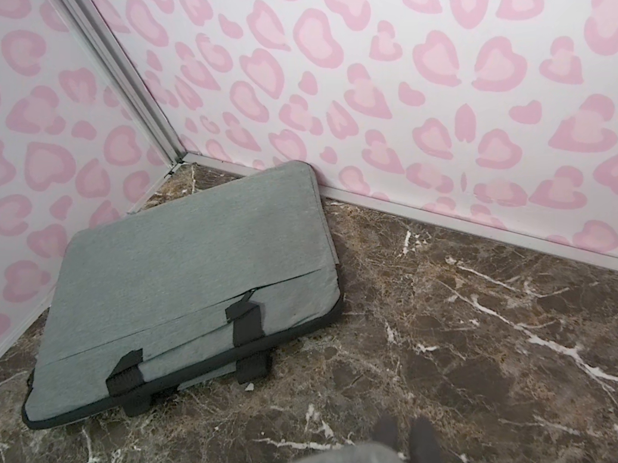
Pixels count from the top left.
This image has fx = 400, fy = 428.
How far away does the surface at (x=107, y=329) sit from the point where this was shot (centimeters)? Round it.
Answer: 60 cm.
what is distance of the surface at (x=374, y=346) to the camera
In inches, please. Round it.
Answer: 20 in.
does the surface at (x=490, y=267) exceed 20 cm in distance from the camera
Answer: Yes.
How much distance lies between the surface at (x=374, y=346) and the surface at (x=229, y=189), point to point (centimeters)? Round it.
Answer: 35 cm.
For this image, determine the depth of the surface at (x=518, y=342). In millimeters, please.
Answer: 449 mm.
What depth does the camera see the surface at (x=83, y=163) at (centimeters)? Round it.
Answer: 78 cm.
